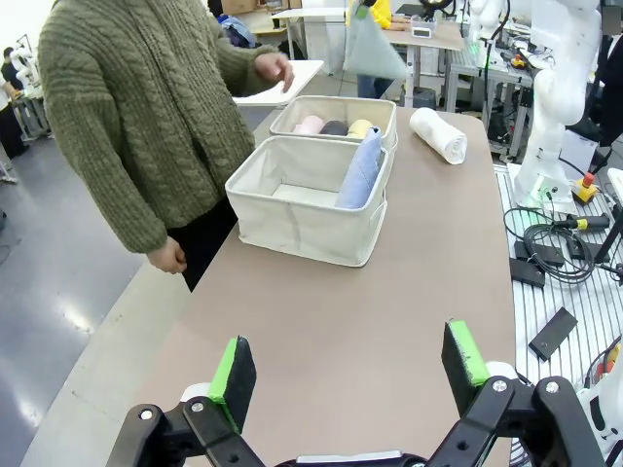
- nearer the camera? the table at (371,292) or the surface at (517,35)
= table at (371,292)
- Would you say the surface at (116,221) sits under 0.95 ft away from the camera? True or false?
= false
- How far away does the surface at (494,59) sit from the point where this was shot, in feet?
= 7.3
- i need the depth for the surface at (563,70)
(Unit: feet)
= 2.2
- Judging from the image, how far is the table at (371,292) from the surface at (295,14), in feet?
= 11.9
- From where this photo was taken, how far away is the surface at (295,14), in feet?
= 10.7
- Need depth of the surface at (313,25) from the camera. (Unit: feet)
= 11.8
